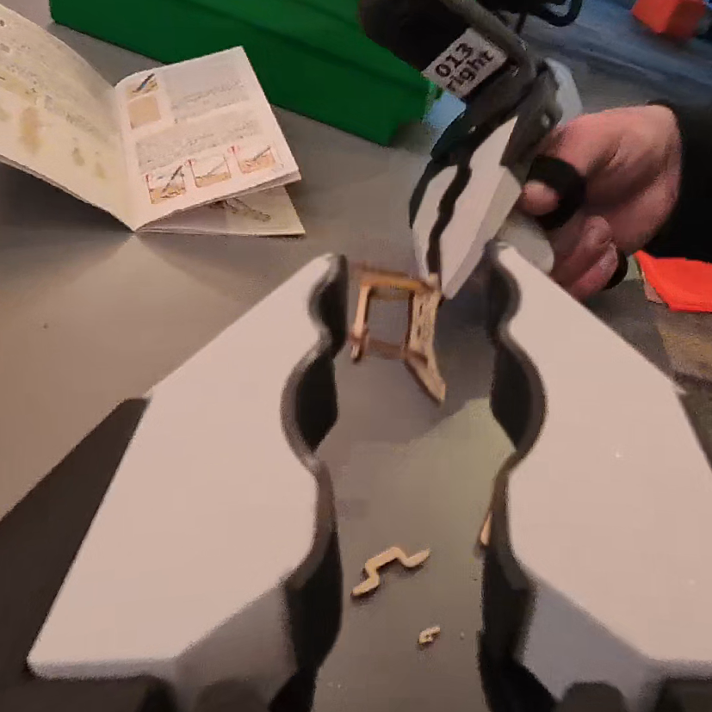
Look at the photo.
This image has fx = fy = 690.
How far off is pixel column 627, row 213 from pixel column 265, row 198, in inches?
8.1 in
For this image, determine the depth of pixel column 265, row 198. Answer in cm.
40.5 cm
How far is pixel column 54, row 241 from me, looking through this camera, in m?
0.337 m
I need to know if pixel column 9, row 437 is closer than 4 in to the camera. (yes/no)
no
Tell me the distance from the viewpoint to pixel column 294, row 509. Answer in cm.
7.9 cm
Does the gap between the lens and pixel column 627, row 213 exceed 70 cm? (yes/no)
no
